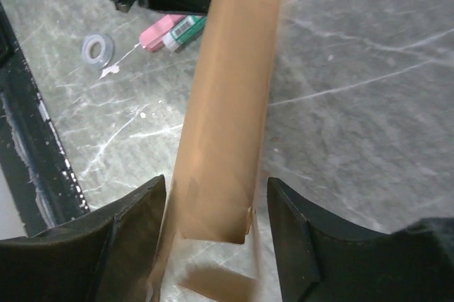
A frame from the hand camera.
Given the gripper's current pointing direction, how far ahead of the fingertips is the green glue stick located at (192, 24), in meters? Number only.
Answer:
0.224
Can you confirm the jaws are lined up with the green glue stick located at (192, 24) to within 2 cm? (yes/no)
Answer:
No
